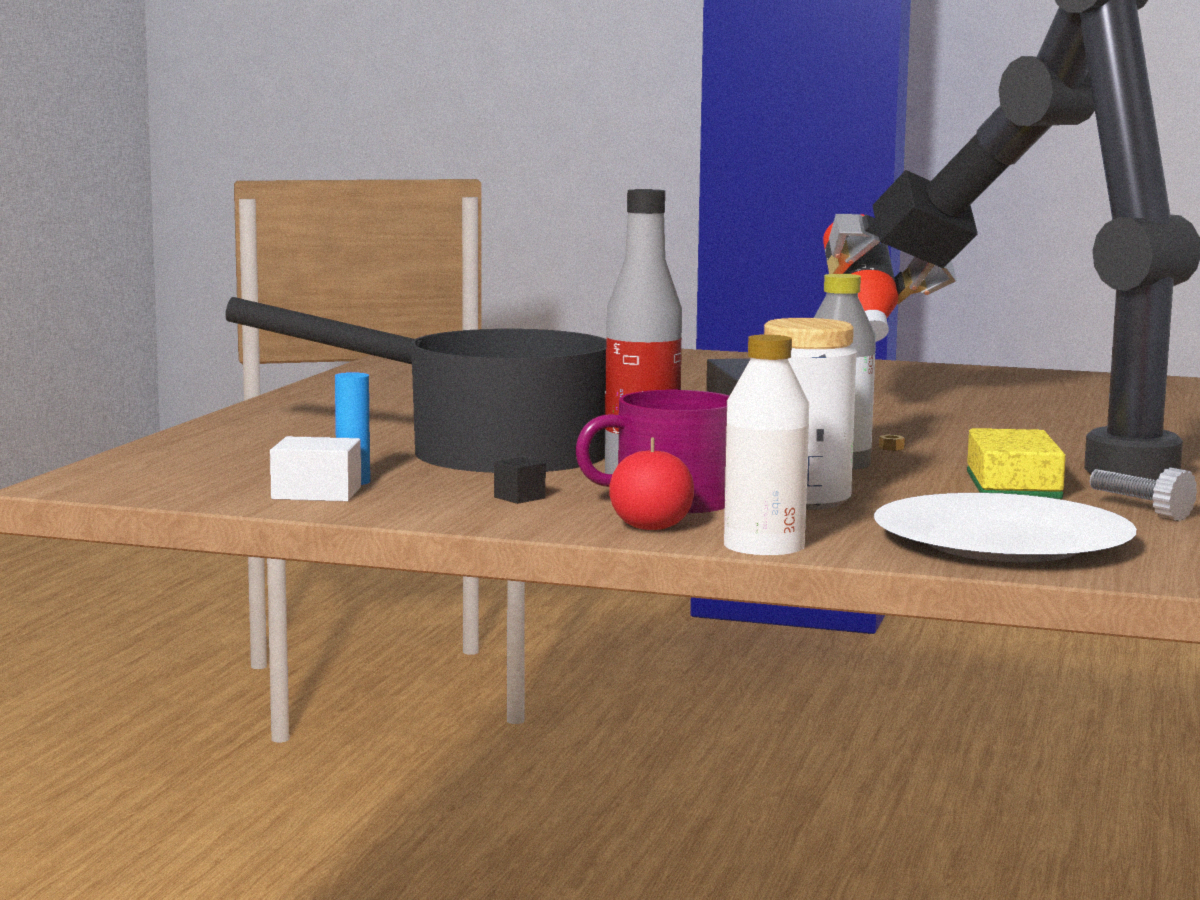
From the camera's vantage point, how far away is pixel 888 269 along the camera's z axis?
5.978 ft

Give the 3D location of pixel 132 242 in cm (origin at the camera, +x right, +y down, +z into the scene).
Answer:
(-118.1, -52.4, 495.2)

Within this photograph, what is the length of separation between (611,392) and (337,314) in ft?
6.16

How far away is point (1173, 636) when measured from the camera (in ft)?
4.14

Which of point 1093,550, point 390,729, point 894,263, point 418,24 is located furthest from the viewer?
point 418,24

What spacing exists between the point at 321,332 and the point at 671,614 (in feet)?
7.22

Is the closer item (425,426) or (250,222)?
(425,426)

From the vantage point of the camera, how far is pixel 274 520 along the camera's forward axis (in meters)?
1.43

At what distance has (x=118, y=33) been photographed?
15.844 feet

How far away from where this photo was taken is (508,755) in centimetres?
303.8

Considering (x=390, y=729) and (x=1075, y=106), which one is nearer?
(x=1075, y=106)

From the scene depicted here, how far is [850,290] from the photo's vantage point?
1609mm

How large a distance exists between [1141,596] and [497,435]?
55.3 cm

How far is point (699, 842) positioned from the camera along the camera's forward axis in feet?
8.90

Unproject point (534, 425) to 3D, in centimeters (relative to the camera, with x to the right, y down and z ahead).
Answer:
(-5.3, -2.0, 159.2)

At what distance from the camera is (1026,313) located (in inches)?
152.93

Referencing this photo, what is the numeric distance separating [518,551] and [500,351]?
0.40 meters

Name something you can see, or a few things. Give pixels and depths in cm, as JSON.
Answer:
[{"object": "nut", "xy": [891, 442], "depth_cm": 170.4}, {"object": "cylinder", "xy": [354, 414], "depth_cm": 153.6}]
